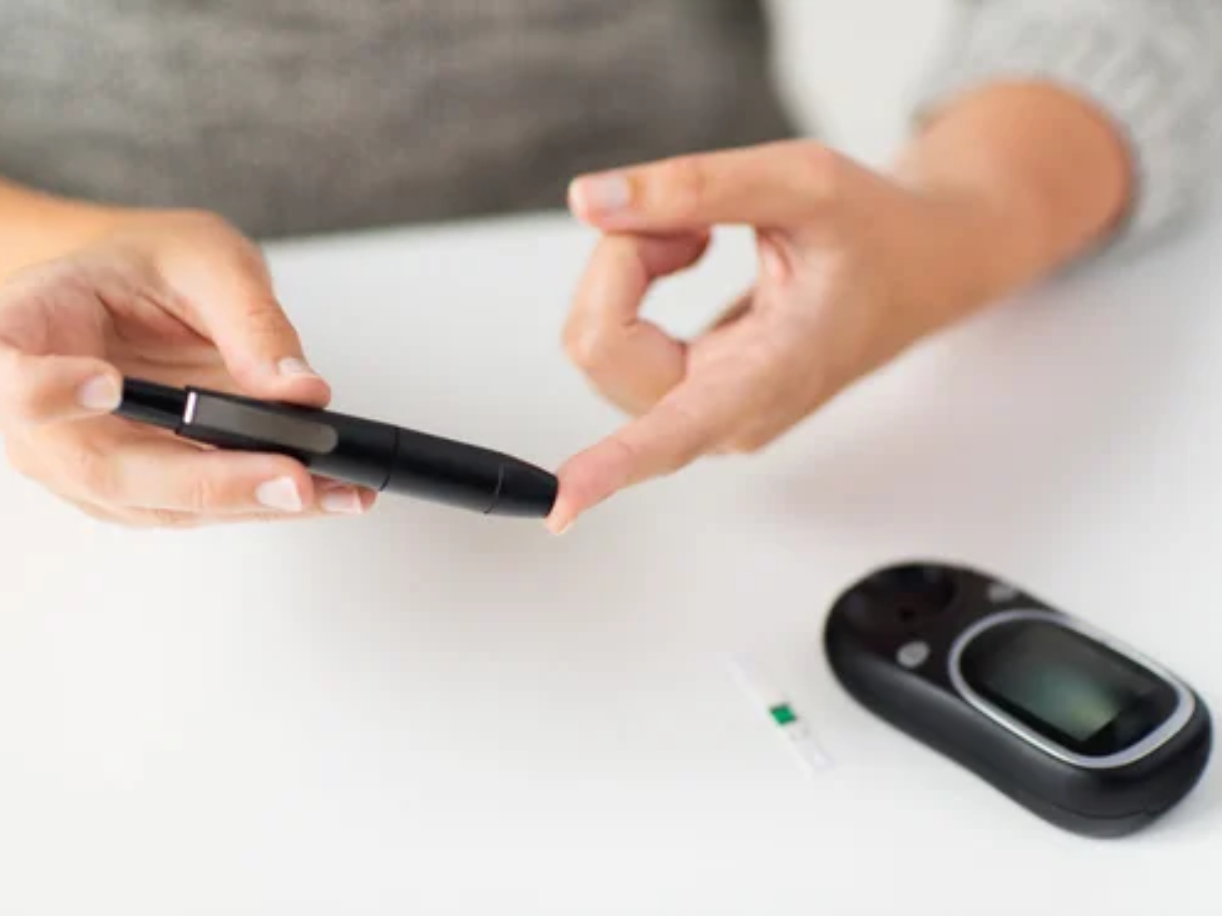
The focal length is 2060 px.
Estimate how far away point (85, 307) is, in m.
0.493
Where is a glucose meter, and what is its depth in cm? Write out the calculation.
Location: (1023, 697)
Opposite edges: (835, 603), (1196, 781)
Size in pixels = sqrt((1196 - 835)**2 + (781 - 603)**2) = 402 px
Physical size ~ 9.4 cm
Depth = focal length * physical size / size in pixels = 2060 * 9.4 / 402 = 48.2 cm
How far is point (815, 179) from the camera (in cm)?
54.0
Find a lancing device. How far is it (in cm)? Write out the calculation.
Location: (346, 448)
Opposite edges: (124, 393), (554, 497)
Size in pixels = sqrt((554 - 124)**2 + (497 - 393)**2) = 442 px
Physical size ~ 9.8 cm
Depth = focal length * physical size / size in pixels = 2060 * 9.8 / 442 = 45.7 cm
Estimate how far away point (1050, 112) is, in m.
0.653
